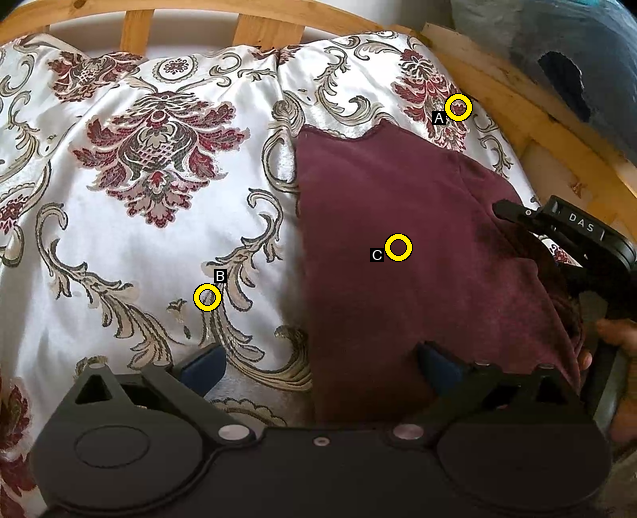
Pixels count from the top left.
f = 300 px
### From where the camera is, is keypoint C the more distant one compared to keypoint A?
No

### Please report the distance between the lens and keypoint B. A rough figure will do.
Around 174 mm

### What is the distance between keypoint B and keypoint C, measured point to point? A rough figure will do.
Around 127 mm

